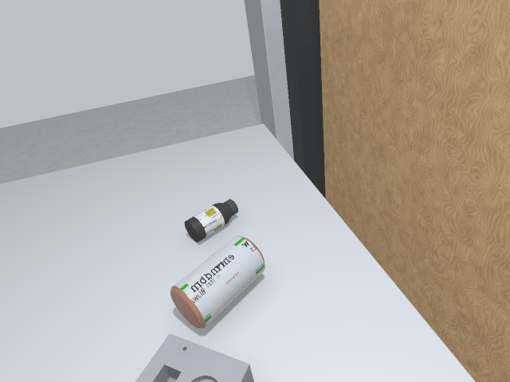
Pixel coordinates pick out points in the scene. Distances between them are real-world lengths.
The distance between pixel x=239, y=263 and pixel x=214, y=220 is 148 mm.
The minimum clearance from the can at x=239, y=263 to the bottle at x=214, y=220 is 77 mm.
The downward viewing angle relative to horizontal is 32 deg.
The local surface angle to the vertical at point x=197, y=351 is 90 deg.
